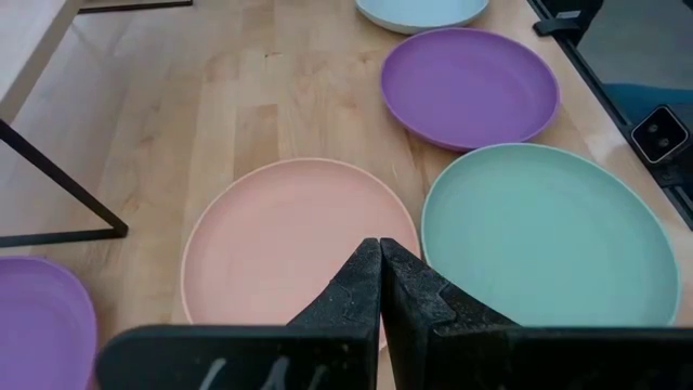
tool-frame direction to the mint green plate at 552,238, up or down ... Down.
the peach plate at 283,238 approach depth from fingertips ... 19.4 cm.
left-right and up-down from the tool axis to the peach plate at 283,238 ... Left by 7.2 cm, then down by 8.9 cm.
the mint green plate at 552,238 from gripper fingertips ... 26.8 cm.
